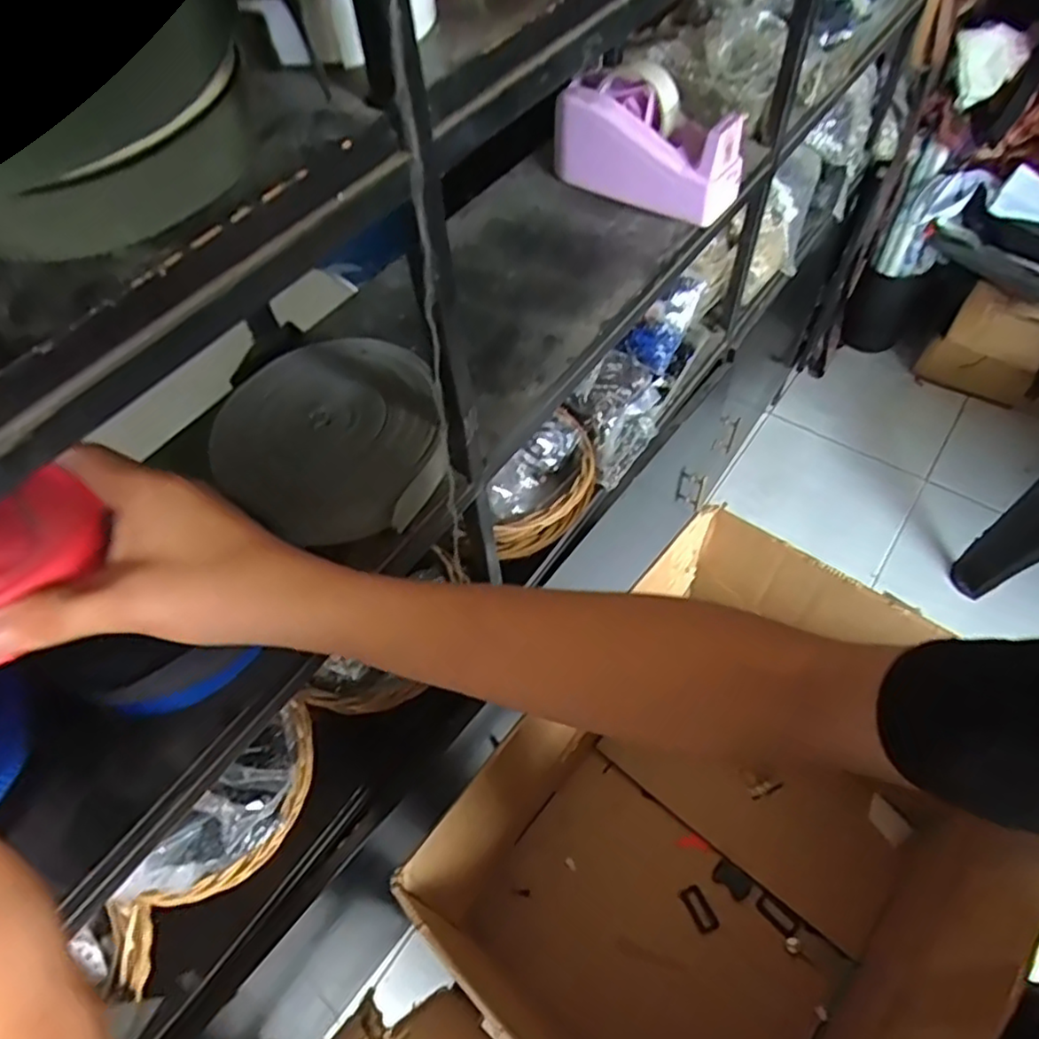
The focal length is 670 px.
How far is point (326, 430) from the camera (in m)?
0.501
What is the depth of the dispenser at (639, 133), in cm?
69.2
